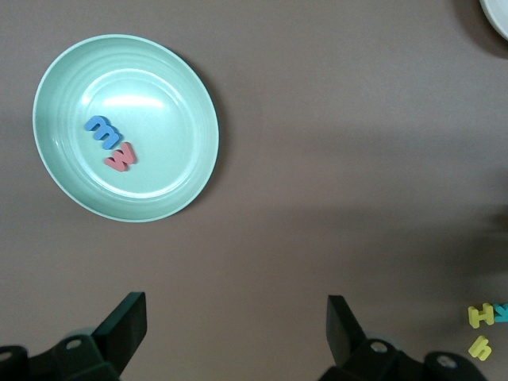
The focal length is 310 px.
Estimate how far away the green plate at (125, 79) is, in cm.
33.2
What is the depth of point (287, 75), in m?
0.34
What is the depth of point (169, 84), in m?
0.33
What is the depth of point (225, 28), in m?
0.33
